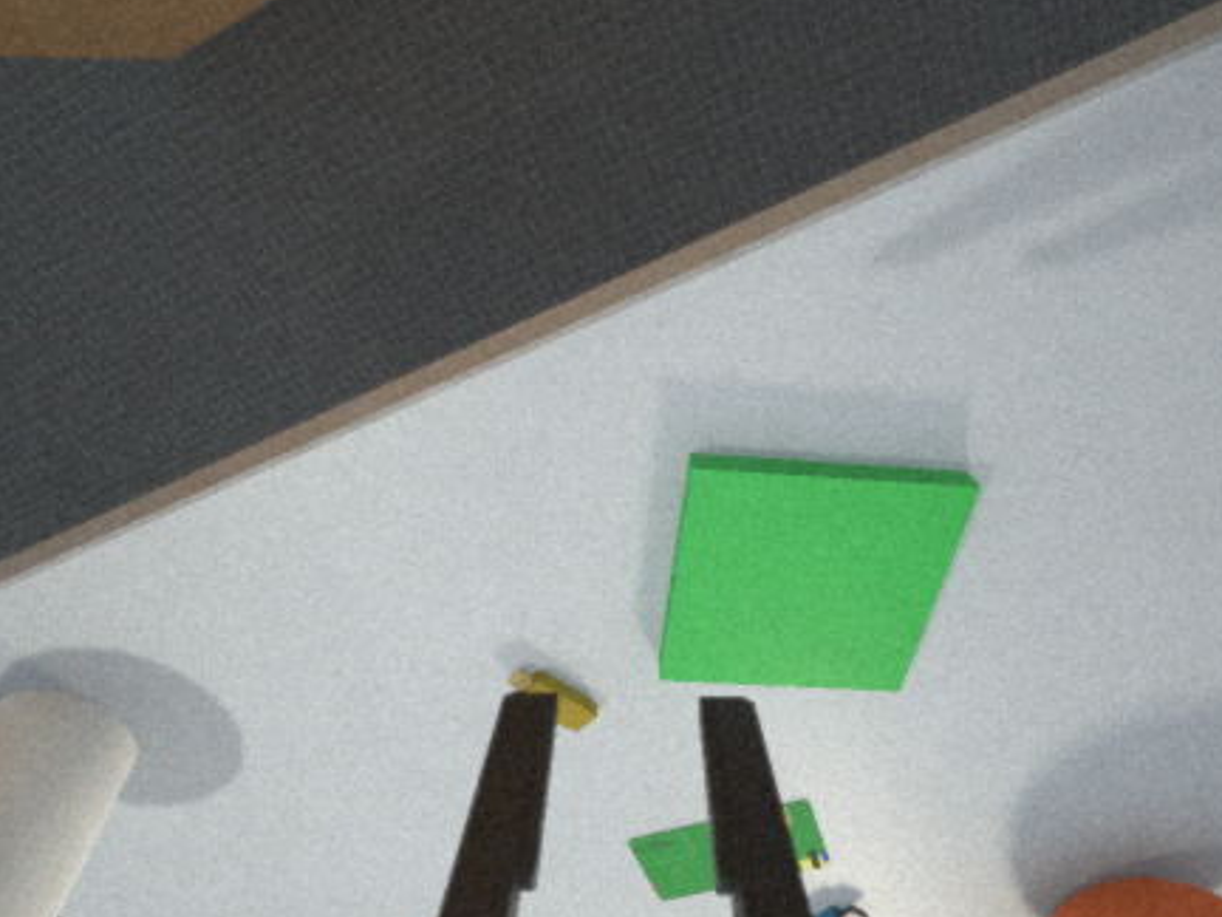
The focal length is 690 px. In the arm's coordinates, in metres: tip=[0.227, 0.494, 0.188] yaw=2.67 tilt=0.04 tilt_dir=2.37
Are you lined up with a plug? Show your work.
Plug: at (569, 697)
Spot straight below the gripper: (619, 407)
Gap right in the image ≈ -0.017 m
Gap up in the image ≈ -0.120 m
Image right, in the arm's axes = (cos(yaw), sin(yaw)) = (cos(2.67), sin(2.67)) = (-0.891, 0.454)
Image up, in the arm's axes = (-sin(yaw), cos(yaw)) = (-0.454, -0.891)
Move = gap right * image right + gap up * image up = -0.017 * (-0.891, 0.454) + (-0.120) * (-0.454, -0.891) = (0.070, 0.099) m
Target = tip + move = (0.227, 0.494) + (0.070, 0.099) = (0.297, 0.593) m
Distance to move = sqrt(0.070^2 + 0.099^2) = 0.121 m
Lined up (within 0.02 m)? 0.121 >= 0.02, so no
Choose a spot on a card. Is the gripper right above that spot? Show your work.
Card: at (688, 856)
Spot straight below the gripper: (619, 407)
Gap right in the image ≈ 0.036 m
Gap up in the image ≈ -0.233 m
Image right, in the arm's axes = (cos(yaw), sin(yaw)) = (cos(2.67), sin(2.67)) = (-0.891, 0.454)
Image up, in the arm's axes = (-sin(yaw), cos(yaw)) = (-0.454, -0.891)
Move = gap right * image right + gap up * image up = 0.036 * (-0.891, 0.454) + (-0.233) * (-0.454, -0.891) = (0.074, 0.224) m
Target = tip + move = (0.227, 0.494) + (0.074, 0.224) = (0.301, 0.718) m
Distance to move = sqrt(0.074^2 + 0.224^2) = 0.236 m
Lined up (within 0.02 m)? 0.236 >= 0.02, so no
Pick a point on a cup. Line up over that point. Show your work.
Cup: at (1, 839)
Spot straight below the gripper: (619, 407)
Gap right in the image ≈ -0.195 m
Gap up in the image ≈ -0.126 m
Image right, in the arm's axes = (cos(yaw), sin(yaw)) = (cos(2.67), sin(2.67)) = (-0.891, 0.454)
Image up, in the arm's axes = (-sin(yaw), cos(yaw)) = (-0.454, -0.891)
Move = gap right * image right + gap up * image up = -0.195 * (-0.891, 0.454) + (-0.126) * (-0.454, -0.891) = (0.231, 0.024) m
Target = tip + move = (0.227, 0.494) + (0.231, 0.024) = (0.458, 0.518) m
Distance to move = sqrt(0.231^2 + 0.024^2) = 0.232 m
Lined up before the move (within 0.02 m)? 0.232 >= 0.02, so no
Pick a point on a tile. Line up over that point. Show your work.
Tile: at (807, 570)
Spot straight below the gripper: (619, 407)
Gap right in the image ≈ 0.064 m
Gap up in the image ≈ -0.055 m
Image right, in the arm's axes = (cos(yaw), sin(yaw)) = (cos(2.67), sin(2.67)) = (-0.891, 0.454)
Image up, in the arm's axes = (-sin(yaw), cos(yaw)) = (-0.454, -0.891)
Move = gap right * image right + gap up * image up = 0.064 * (-0.891, 0.454) + (-0.055) * (-0.454, -0.891) = (-0.032, 0.078) m
Target = tip + move = (0.227, 0.494) + (-0.032, 0.078) = (0.195, 0.572) m
Distance to move = sqrt((-0.032)^2 + 0.078^2) = 0.084 m
Lined up before the move (within 0.02 m)? 0.084 >= 0.02, so no
